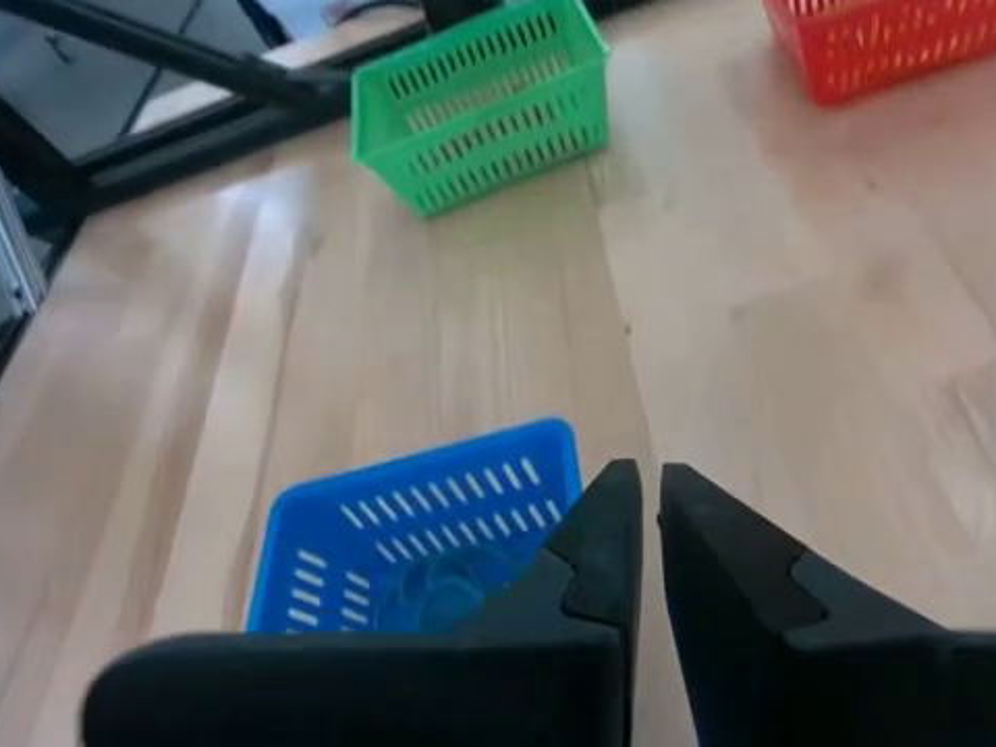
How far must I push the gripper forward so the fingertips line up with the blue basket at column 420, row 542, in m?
0.123 m

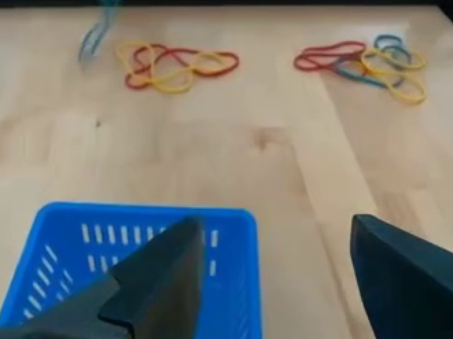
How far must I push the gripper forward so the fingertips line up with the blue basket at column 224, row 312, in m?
0.113 m

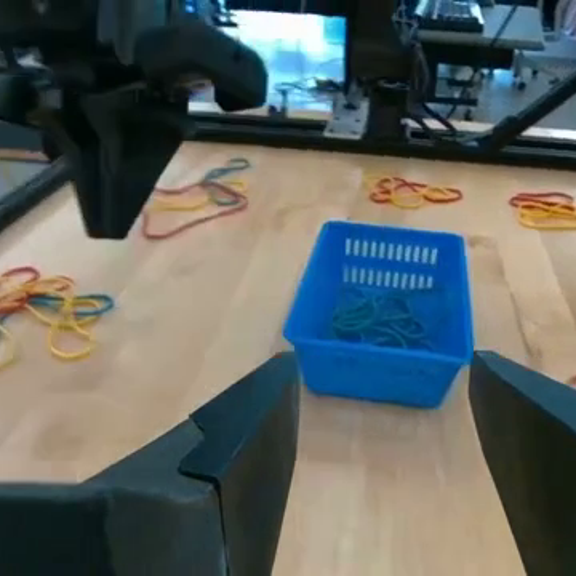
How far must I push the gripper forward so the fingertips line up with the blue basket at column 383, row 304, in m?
0.296 m

